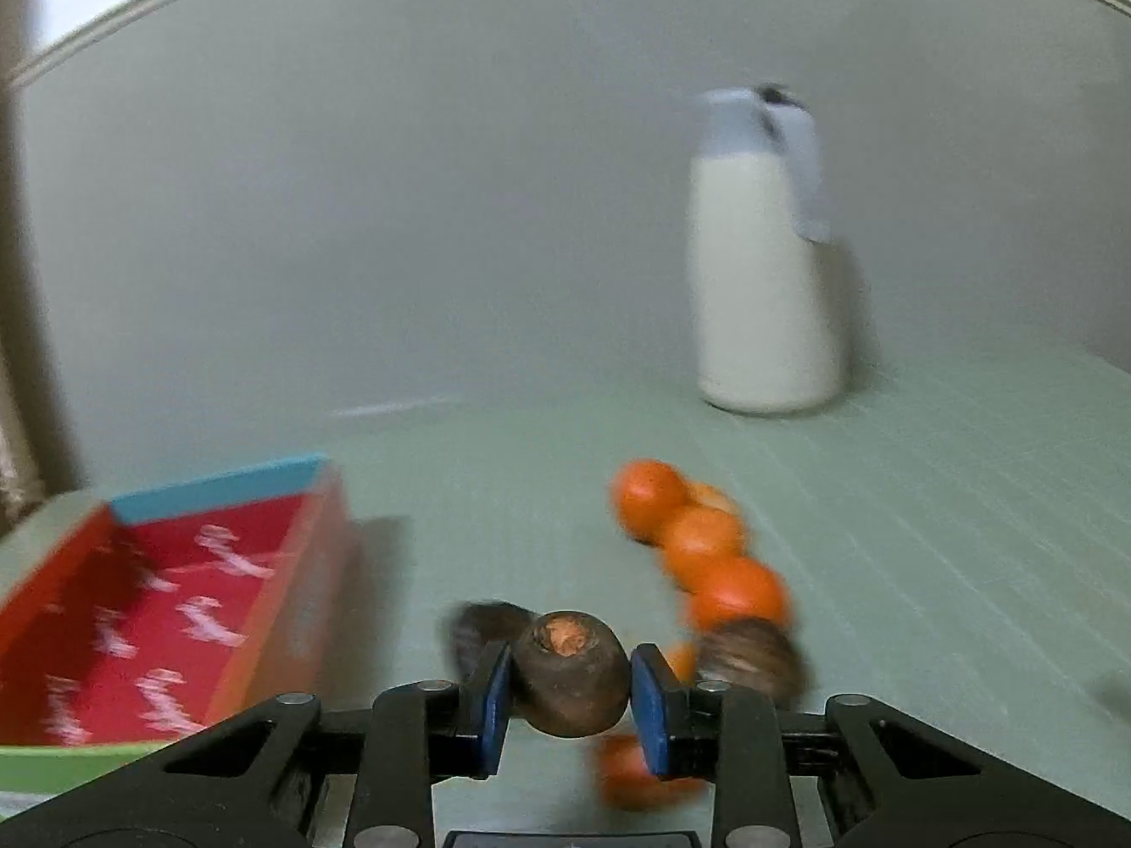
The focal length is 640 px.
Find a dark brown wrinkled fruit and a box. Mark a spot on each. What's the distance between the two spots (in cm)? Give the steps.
Dark brown wrinkled fruit: pixel (571, 664), depth ≈ 13.0 cm
Box: pixel (184, 603), depth ≈ 32.7 cm
Gap across the image ≈ 23.3 cm
Depth gap = 32.7 - 13.0 = 19.7 cm
Straight-line distance = √(gap across the image² + depth gap²) = √(23.3² + 19.7²) = 30.5 cm
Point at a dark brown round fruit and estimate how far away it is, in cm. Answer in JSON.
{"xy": [490, 623], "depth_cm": 24.0}
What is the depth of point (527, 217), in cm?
56.1
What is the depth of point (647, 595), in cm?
30.1
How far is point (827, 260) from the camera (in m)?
0.46
